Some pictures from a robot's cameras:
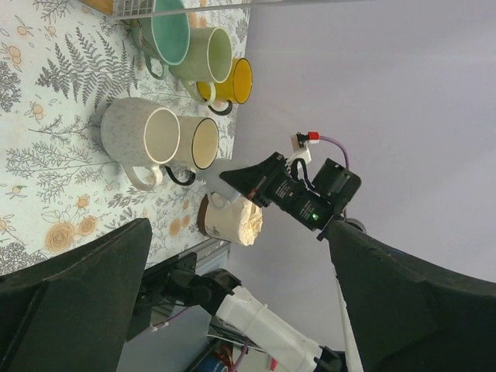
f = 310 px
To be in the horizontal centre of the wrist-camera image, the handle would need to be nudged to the right.
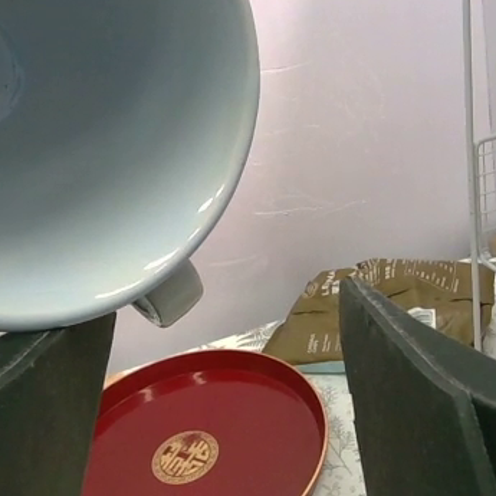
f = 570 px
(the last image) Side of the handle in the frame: left.
